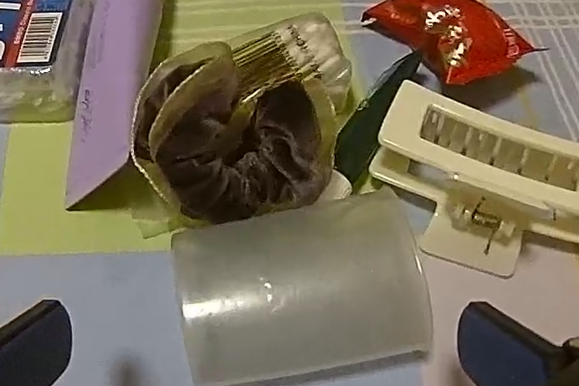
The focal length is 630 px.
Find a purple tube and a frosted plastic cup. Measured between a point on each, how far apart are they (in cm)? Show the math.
Purple tube: at (119, 75), depth ≈ 22.9 cm
Frosted plastic cup: at (302, 293), depth ≈ 17.9 cm
Gap across the image ≈ 9.6 cm
Depth gap = 22.9 - 17.9 = 5.0 cm
Straight-line distance = √(gap across the image² + depth gap²) = √(9.6² + 5.0²) = 10.8 cm
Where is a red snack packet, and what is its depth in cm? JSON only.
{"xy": [454, 30], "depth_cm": 23.7}
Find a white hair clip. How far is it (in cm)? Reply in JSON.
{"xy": [494, 168], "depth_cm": 20.4}
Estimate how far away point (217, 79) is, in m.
0.182
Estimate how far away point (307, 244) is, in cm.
18.5
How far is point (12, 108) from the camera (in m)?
0.240
